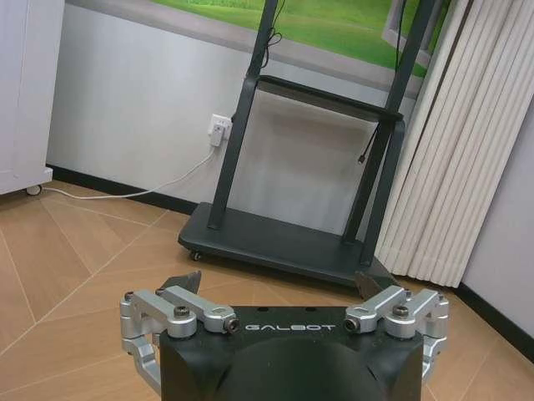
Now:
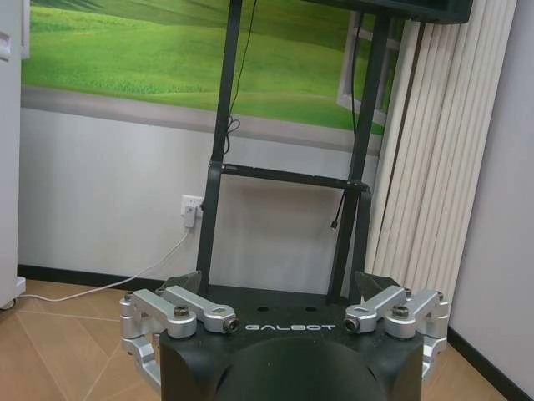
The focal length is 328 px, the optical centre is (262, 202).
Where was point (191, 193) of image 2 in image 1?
[221, 113]
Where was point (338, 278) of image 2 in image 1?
[356, 216]
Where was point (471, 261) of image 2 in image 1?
[495, 216]
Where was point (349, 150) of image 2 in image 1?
[386, 89]
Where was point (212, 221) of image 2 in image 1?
[241, 130]
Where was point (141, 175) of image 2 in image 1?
[174, 89]
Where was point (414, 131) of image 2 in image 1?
[459, 70]
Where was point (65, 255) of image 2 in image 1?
[90, 160]
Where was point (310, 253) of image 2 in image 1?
[331, 191]
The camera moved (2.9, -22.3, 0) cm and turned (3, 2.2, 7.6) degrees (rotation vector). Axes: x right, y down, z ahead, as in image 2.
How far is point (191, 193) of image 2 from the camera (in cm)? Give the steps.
Same point in image 1: (221, 113)
Lens distortion: small
Corrected for the turn = (221, 113) rotated by (-3, -2.2, -7.6) degrees = (199, 138)
Disparity in y = 138 - 193 = -55 px
Pixels from centre = 138 - 202 = -64 px
Depth = (focal length * move down - pixels from centre * move ahead) / disparity = (328 * (-22.3) - (-64) * 0) / (-55) = (-7314.4 - 0) / (-55) = -7314.4 / (-55) = 133.0 cm
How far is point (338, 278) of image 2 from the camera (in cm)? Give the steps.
Same point in image 1: (356, 216)
Lens distortion: small
Corrected for the turn = (356, 216) rotated by (-3, -2.2, -7.6) degrees = (345, 221)
Disparity in y = 221 - 278 = -57 px
Pixels from centre = 221 - 202 = 19 px
Depth = (focal length * move down - pixels from centre * move ahead) / disparity = (328 * (-22.3) - 19 * 0) / (-57) = (-7314.4 - 0) / (-57) = -7314.4 / (-57) = 128.3 cm
